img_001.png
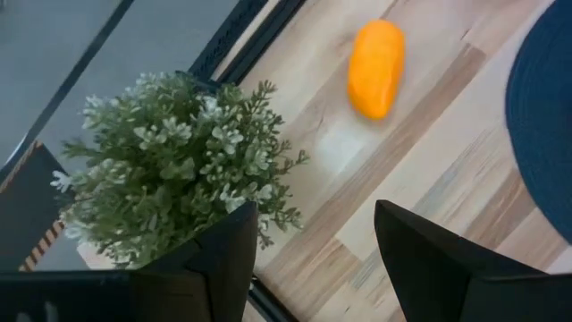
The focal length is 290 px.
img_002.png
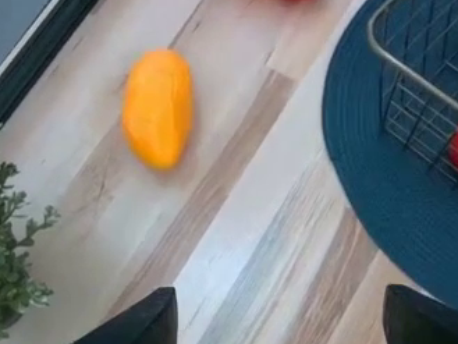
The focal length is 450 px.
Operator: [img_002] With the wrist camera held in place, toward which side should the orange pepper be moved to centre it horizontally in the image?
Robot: right
